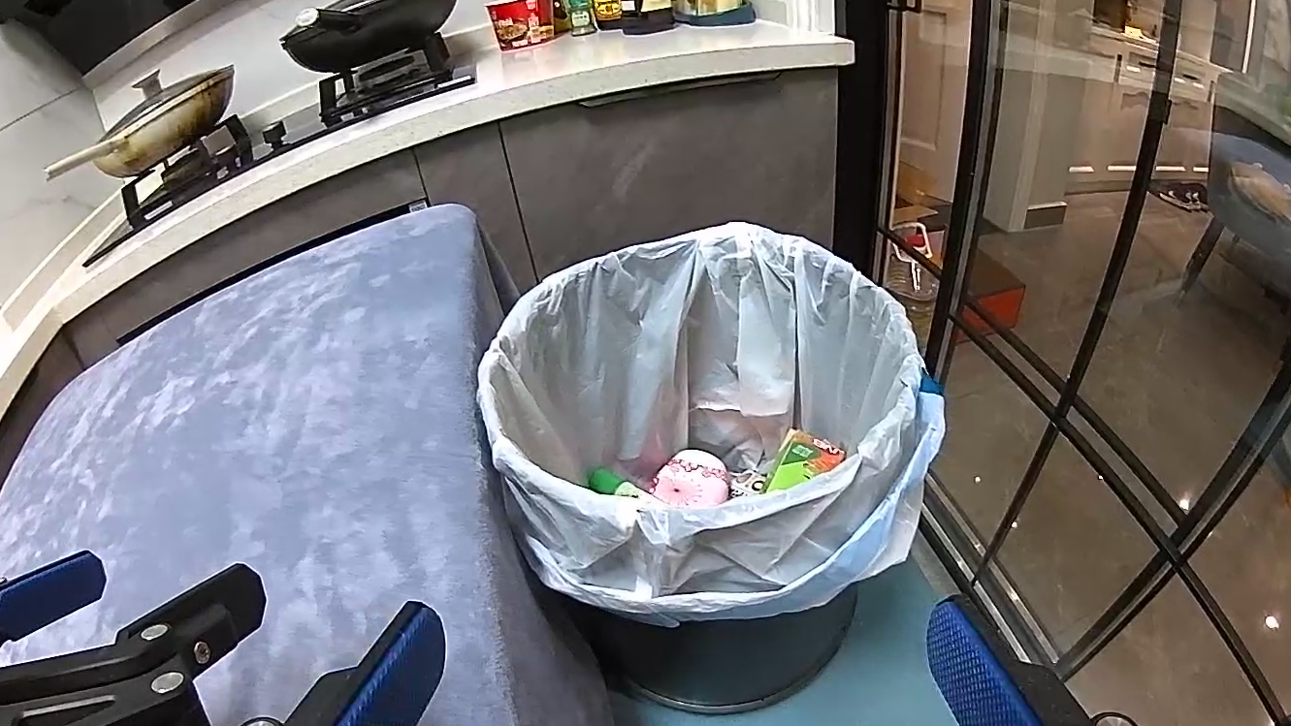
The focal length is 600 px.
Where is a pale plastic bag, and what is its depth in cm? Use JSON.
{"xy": [719, 338], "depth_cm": 44.8}
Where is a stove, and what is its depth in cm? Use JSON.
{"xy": [384, 84], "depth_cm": 77.2}
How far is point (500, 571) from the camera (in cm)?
25.6
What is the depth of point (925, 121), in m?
0.790
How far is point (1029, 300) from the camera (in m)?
0.676
